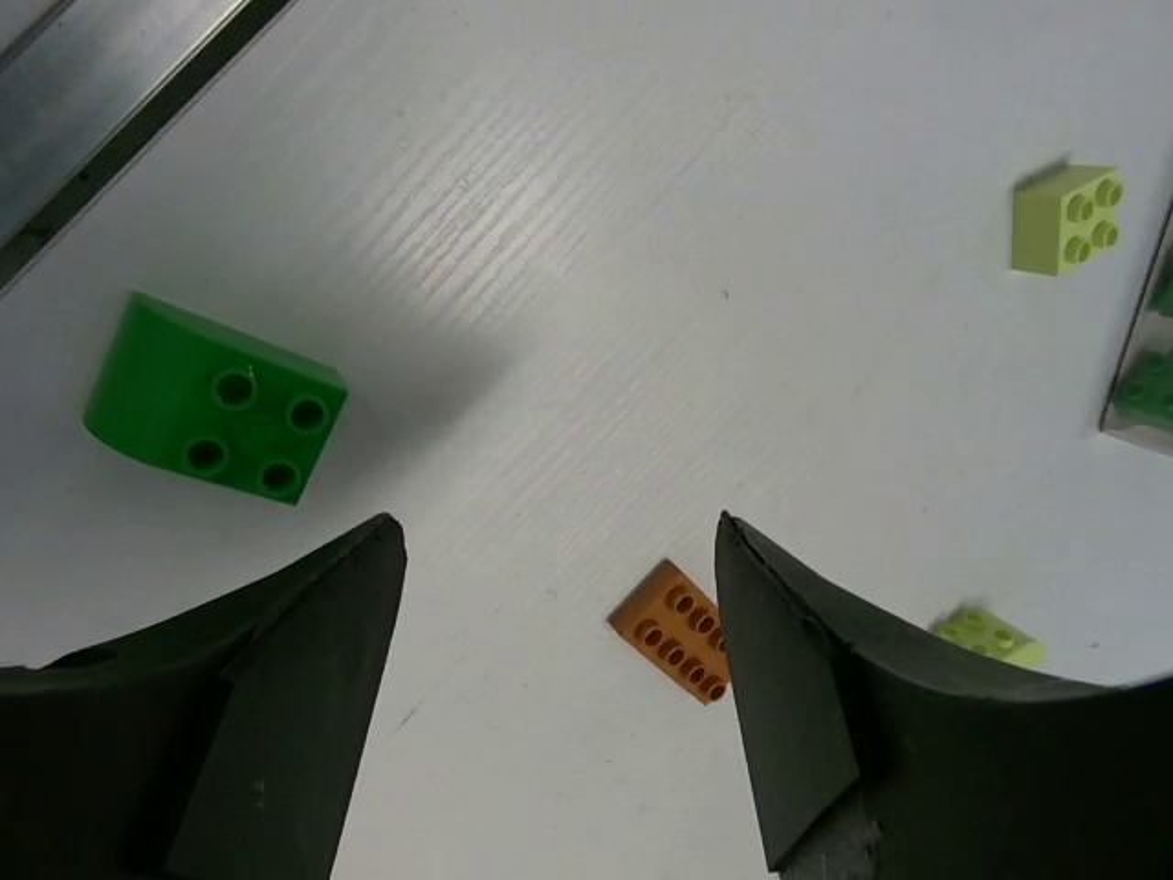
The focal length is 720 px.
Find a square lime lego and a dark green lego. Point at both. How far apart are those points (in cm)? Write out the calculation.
Square lime lego: at (1065, 209), depth ≈ 26.2 cm
Dark green lego: at (193, 398), depth ≈ 15.0 cm
Difference across the image ≈ 27.1 cm
Depth difference = 26.2 - 15.0 = 11.2 cm
Distance = √(difference across the image² + depth difference²) = √(27.1² + 11.2²) = 29.3 cm
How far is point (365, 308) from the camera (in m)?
0.181
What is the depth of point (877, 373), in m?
0.274
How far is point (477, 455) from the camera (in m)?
0.210
